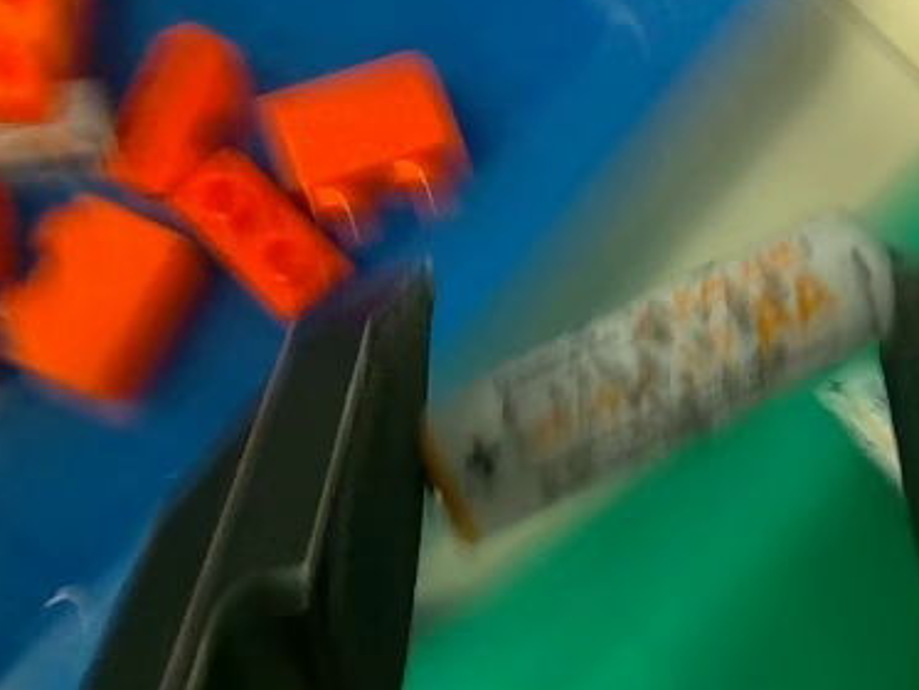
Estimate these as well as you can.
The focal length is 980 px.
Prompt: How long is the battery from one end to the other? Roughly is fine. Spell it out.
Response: Five centimetres

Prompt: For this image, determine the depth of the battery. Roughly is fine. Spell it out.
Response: Nine centimetres

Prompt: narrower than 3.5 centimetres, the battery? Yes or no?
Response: Yes

